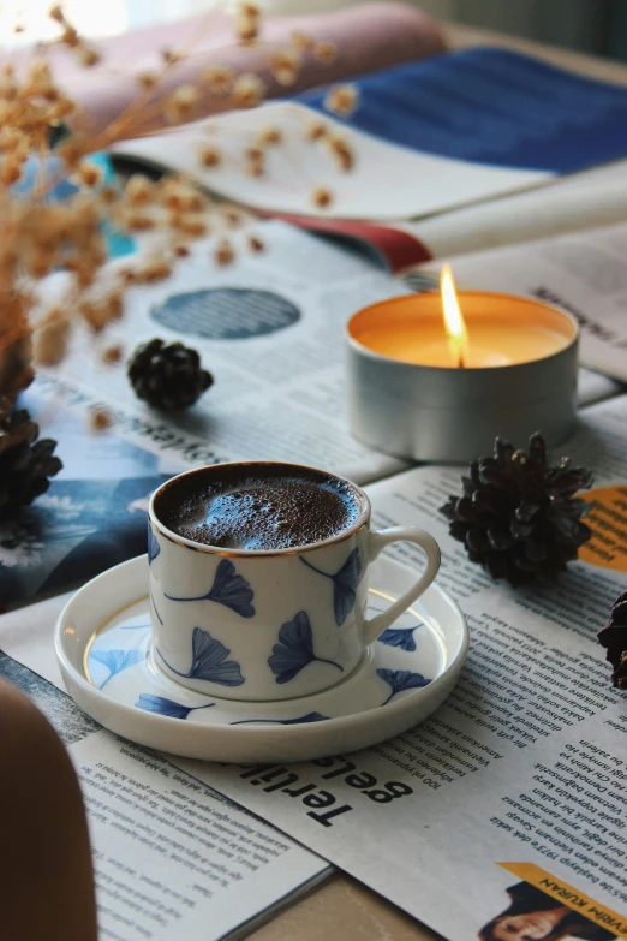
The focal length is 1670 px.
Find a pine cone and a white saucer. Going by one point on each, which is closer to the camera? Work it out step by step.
Pine cone: at (520, 513), depth ≈ 52.7 cm
White saucer: at (246, 725), depth ≈ 43.7 cm
Comparison: 43.7 < 52.7
Answer: white saucer
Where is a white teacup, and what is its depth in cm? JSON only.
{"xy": [268, 596], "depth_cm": 44.2}
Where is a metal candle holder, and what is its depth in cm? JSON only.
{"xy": [459, 392], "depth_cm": 60.0}
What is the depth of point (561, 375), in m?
0.613
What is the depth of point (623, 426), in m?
0.644
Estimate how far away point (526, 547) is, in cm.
52.5
